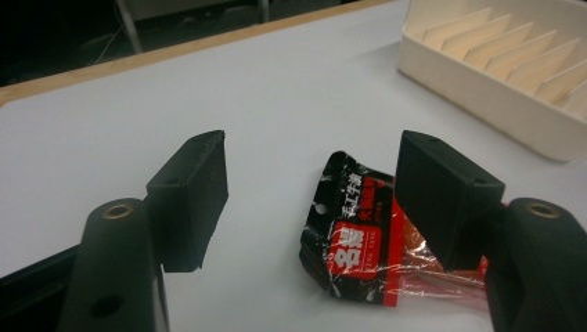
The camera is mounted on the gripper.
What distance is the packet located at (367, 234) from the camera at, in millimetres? It's roughly 211 mm from the lens.
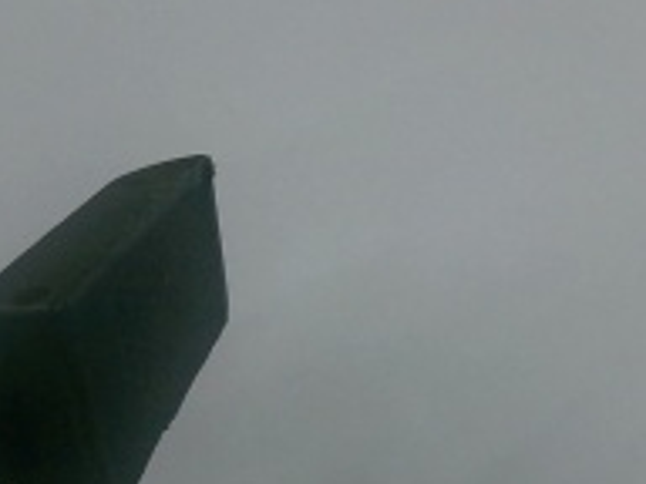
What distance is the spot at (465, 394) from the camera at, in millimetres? It's roughly 200 mm from the lens.
